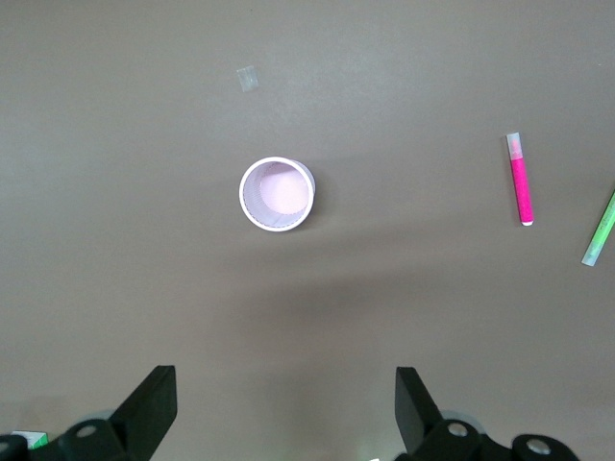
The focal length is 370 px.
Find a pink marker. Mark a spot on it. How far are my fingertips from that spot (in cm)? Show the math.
Where the fingertips would meet: at (287, 375), depth: about 16.4 cm
Pink marker: at (520, 175), depth: about 51.2 cm
Forward = object depth - fingertip depth = 51.2 - 16.4 = 34.8 cm
Right of the fingertips: about 30.1 cm
Down from the fingertips: about -14.4 cm
Straight-line distance = sqrt(forward^2 + right^2 + down^2) = sqrt(34.8^2 + 30.1^2 + (-14.4)^2) = 48.2 cm
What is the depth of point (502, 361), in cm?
58.3
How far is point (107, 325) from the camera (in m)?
0.618
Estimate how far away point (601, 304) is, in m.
0.552
